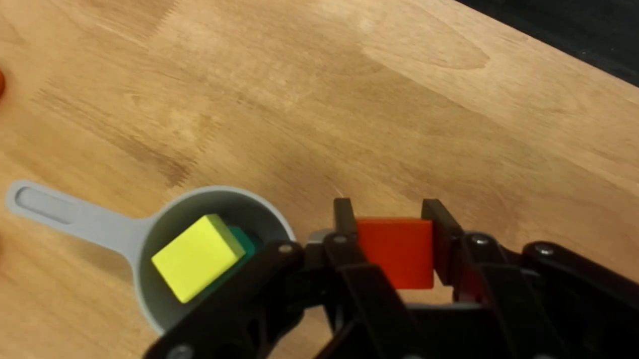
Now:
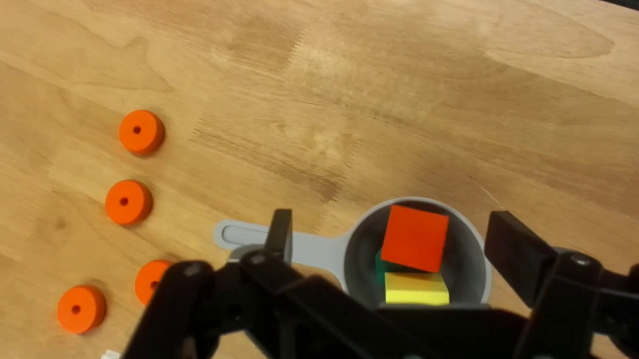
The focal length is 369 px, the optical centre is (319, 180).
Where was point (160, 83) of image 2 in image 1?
[10, 32]
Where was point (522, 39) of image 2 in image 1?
[401, 40]
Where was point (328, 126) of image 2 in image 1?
[187, 104]
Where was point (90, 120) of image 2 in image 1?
out of view
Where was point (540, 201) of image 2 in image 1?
[393, 210]
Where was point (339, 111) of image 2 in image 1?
[202, 89]
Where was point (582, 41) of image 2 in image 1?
[459, 51]
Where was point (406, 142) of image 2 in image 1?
[267, 132]
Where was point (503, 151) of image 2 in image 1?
[365, 154]
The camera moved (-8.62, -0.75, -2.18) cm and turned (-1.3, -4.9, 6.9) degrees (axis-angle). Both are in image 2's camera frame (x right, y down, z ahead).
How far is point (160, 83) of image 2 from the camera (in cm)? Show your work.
Same point in image 1: (10, 32)
Lens distortion: small
Without the rotation = (10, 32) rotated by (1.3, 4.9, -6.9) degrees = (43, 67)
Shift in x = 43 − 160 = -117 px
Pixels from centre = 43 − 319 = -276 px
Depth = (focal length × move right − pixels from centre × move ahead) ÷ shift = (369 × (-8.62) − (-276) × (-2.18)) ÷ (-117) = (-3180.78 − 601.68) ÷ (-117) = -3782.46 ÷ (-117) = 32.3 cm
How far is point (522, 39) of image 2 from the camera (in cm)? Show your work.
Same point in image 1: (401, 40)
Lens distortion: small
Without the rotation = (401, 40) rotated by (1.3, 4.9, -6.9) degrees = (417, 16)
Shift in x = 417 − 522 = -105 px
Pixels from centre = 417 − 319 = 98 px
Depth = (focal length × move right − pixels from centre × move ahead) ÷ shift = (369 × (-8.62) − 98 × (-2.18)) ÷ (-105) = (-3180.78 − (-213.64)) ÷ (-105) = -2967.14 ÷ (-105) = 28.3 cm
